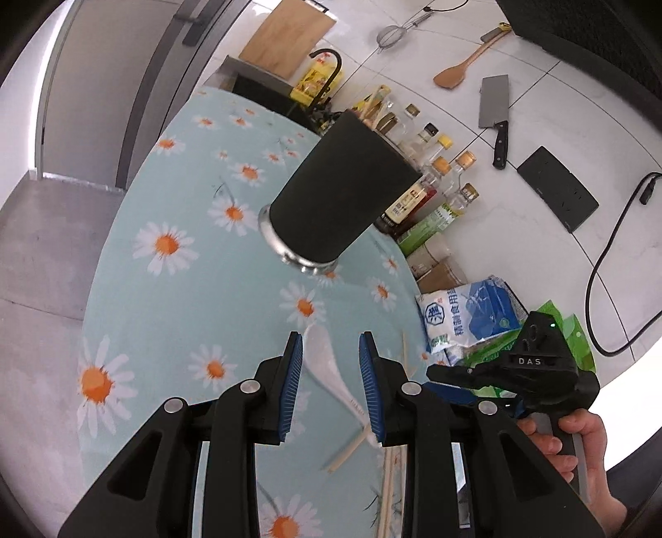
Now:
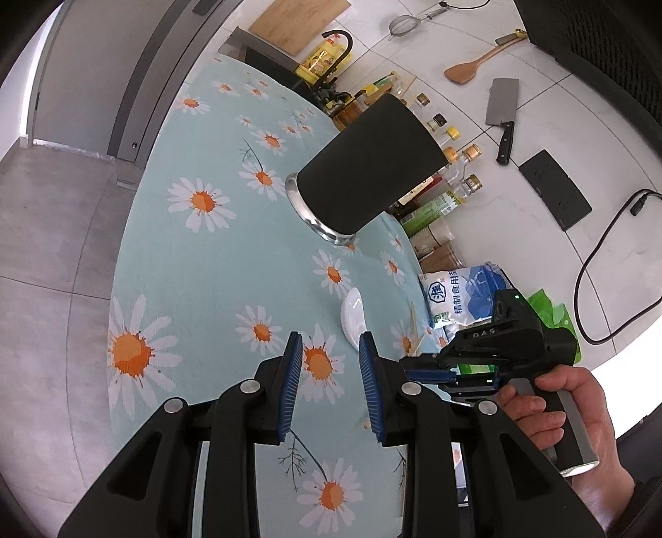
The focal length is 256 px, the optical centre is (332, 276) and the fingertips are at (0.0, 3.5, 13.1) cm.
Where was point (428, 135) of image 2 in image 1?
[393, 151]
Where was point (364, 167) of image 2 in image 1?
[328, 193]
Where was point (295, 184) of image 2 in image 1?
[267, 216]
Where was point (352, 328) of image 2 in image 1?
[316, 364]
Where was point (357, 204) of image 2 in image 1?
[328, 231]
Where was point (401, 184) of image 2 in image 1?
[371, 205]
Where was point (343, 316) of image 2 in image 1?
[308, 352]
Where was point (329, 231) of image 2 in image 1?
[303, 262]
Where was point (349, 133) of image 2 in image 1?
[312, 158]
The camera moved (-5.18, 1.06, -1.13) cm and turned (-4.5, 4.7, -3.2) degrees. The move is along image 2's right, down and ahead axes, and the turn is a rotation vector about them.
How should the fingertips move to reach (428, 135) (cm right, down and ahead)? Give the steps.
In image 1: (393, 151)
Lens distortion: too large to triangulate
Depth by eye ≈ 20.7 cm
Right of the camera ≈ 9.3 cm
Down from the camera ≈ -13.5 cm
Offset = (right, down, depth) − fingertips = (9.3, -13.5, 20.7) − (0.0, 3.5, 13.1) = (9.3, -17.0, 7.6) cm
If I closed now, would that point be between the fingertips? no
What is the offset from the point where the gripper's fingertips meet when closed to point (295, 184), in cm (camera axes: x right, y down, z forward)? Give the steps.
In image 1: (267, 216)
Lens distortion: small
With the camera's turn undone = (267, 216) rotated by (4.5, -4.7, 3.2) degrees = (247, 188)
Disparity in x = 247 − 295 = -48 px
Pixels from centre = 247 − 332 = -85 px
Depth = (focal length × move right − pixels from centre × move ahead) ÷ disparity = (256 × (-5.18) − (-85) × (-1.13)) ÷ (-48) = (-1326.08 − 96.05) ÷ (-48) = -1422.13 ÷ (-48) = 29.6 cm
Right of the camera ≈ -4.6 cm
Down from the camera ≈ -11.2 cm
Offset = (right, down, depth) − fingertips = (-4.6, -11.2, 29.6) − (0.0, 3.5, 13.1) = (-4.6, -14.7, 16.5) cm
If I closed now, would that point be between the fingertips? no
